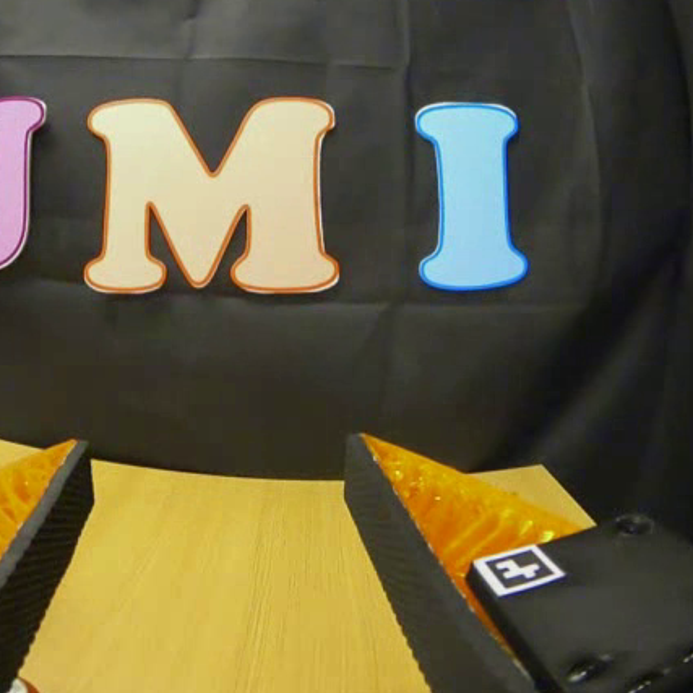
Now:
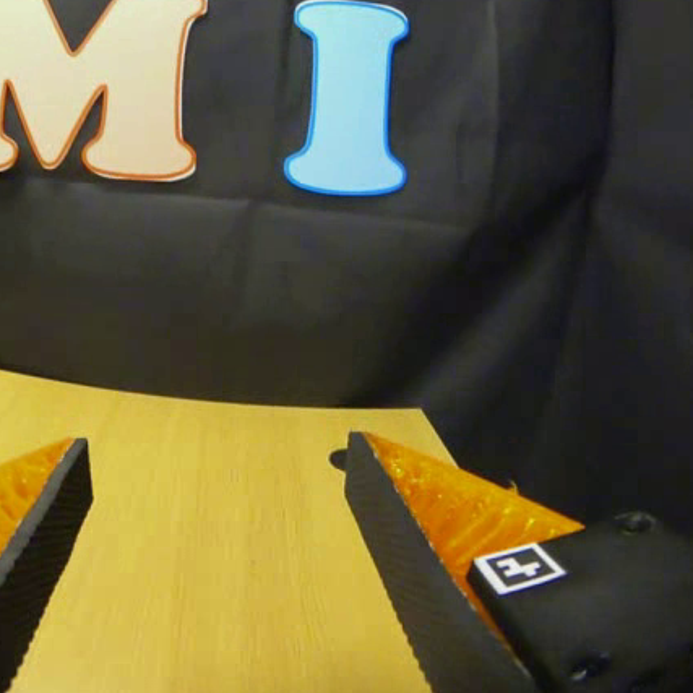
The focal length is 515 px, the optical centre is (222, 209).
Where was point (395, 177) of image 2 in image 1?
[517, 268]
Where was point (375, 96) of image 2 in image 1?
[496, 194]
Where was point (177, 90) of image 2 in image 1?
[316, 205]
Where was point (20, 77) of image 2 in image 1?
[161, 199]
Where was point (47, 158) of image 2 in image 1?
[196, 277]
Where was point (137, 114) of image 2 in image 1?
[280, 231]
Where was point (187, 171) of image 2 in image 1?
[331, 281]
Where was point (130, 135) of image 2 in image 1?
[275, 252]
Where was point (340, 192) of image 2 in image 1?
[469, 287]
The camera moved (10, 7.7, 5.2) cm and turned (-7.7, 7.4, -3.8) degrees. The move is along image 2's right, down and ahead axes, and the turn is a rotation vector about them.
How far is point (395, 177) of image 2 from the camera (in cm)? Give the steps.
Match in image 1: (517, 268)
Lens distortion: too large to triangulate
Depth ≈ 65.2 cm
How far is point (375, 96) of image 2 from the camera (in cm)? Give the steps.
Match in image 1: (496, 194)
Lens distortion: too large to triangulate
Depth ≈ 64.5 cm
